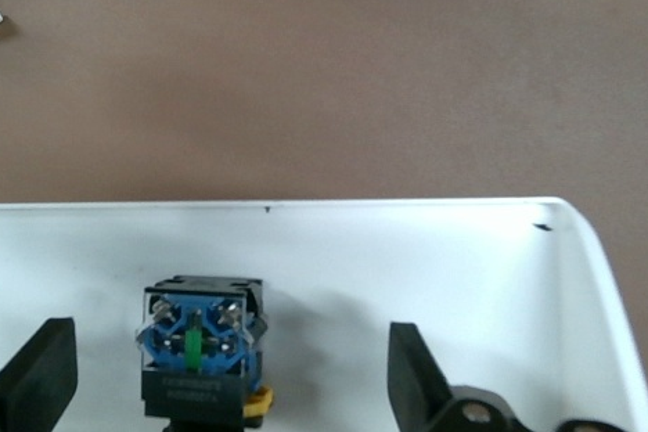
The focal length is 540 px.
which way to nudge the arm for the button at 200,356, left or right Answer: left
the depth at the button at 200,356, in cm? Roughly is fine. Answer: approx. 17 cm
